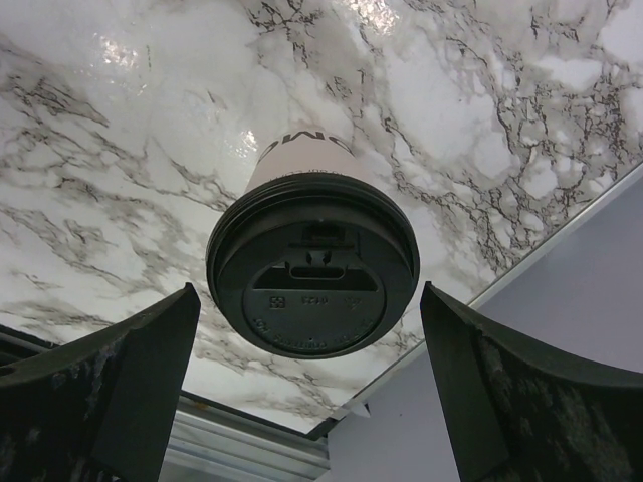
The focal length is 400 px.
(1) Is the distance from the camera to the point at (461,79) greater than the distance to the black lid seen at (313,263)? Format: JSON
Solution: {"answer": true}
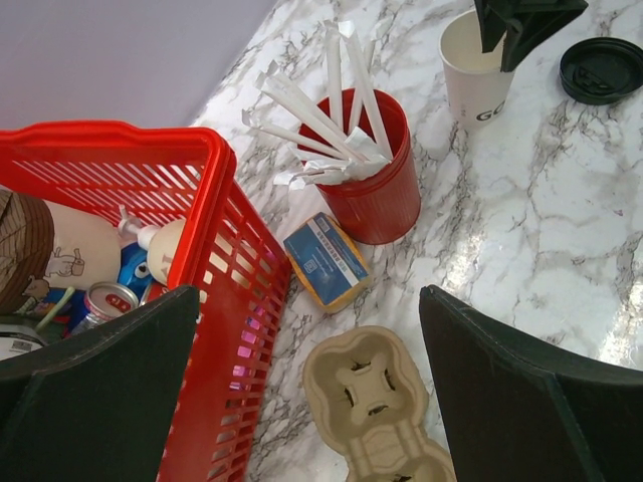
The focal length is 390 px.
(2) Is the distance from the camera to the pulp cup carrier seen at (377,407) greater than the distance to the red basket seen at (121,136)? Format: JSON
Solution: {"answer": true}
